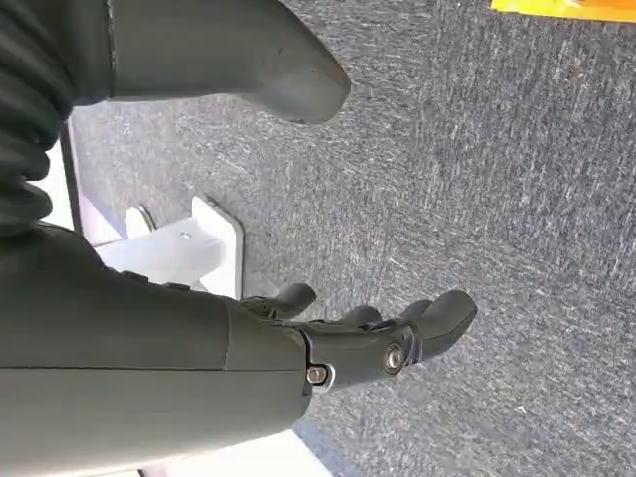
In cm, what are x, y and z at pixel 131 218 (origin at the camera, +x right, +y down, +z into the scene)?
(-81.8, -9.0, 197.3)

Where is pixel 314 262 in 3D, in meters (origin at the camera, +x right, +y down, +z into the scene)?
(-0.006, 0.058, 1.023)

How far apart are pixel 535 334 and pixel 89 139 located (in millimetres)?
2287

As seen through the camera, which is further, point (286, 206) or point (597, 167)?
point (286, 206)

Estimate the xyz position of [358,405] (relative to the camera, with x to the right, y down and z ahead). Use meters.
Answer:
(0.099, 0.406, 1.032)

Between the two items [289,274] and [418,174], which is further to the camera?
[289,274]

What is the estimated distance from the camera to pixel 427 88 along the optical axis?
2.215ft

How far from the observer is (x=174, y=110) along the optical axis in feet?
4.63

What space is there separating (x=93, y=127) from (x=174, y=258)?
1.29 metres

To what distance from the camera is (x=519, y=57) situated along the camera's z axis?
55.3 centimetres

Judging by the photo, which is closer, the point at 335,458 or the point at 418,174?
the point at 418,174

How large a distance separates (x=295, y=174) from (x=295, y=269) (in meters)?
0.24

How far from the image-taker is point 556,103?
20.88 inches

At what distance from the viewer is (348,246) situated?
91.6 centimetres

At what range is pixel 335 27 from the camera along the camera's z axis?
802 millimetres

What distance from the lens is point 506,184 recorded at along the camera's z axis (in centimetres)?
60.9

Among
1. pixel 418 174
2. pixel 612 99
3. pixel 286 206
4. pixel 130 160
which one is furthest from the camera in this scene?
pixel 130 160

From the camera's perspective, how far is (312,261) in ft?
3.38

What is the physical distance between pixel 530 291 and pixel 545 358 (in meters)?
0.11

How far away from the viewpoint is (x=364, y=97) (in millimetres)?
785

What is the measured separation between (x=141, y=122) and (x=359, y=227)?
1141mm

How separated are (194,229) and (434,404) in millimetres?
864

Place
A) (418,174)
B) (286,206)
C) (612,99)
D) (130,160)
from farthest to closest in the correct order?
(130,160) > (286,206) > (418,174) > (612,99)
